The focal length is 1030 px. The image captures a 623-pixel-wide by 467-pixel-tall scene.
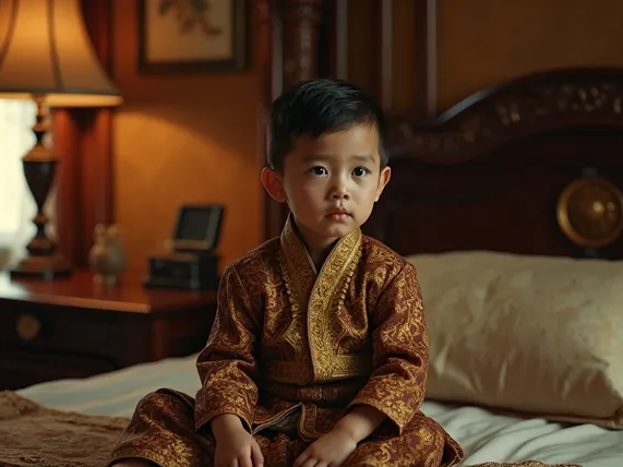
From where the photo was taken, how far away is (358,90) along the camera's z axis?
4.62 ft

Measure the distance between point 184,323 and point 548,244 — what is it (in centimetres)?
93

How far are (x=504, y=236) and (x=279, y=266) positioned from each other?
1.11 metres

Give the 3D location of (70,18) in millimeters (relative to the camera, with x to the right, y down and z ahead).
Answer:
(-692, -619, 2988)

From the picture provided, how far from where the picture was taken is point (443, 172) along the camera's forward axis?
258cm

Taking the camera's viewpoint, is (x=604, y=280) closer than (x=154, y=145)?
Yes

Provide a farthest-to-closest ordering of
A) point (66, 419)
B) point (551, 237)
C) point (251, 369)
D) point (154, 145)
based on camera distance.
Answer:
point (154, 145) > point (551, 237) > point (66, 419) > point (251, 369)

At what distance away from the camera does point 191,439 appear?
4.41 feet

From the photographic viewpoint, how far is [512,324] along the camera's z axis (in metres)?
1.89

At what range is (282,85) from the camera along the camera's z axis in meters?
2.76

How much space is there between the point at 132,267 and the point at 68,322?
66 cm

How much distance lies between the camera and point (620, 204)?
231cm

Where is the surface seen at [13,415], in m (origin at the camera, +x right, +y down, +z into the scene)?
(-0.52, 0.31, 1.80)

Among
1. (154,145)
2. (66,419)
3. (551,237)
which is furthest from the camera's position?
(154,145)

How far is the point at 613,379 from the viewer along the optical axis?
1.73 m

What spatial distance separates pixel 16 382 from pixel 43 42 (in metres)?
0.94

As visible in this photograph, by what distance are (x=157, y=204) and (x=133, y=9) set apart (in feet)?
2.04

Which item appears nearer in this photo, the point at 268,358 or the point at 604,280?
the point at 268,358

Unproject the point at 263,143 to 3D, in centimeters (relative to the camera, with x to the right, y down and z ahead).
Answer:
(-13, -25, 284)

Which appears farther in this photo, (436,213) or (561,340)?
(436,213)

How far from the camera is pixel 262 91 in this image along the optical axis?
2.79m

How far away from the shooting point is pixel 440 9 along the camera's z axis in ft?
8.73

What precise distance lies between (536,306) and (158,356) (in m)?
1.05
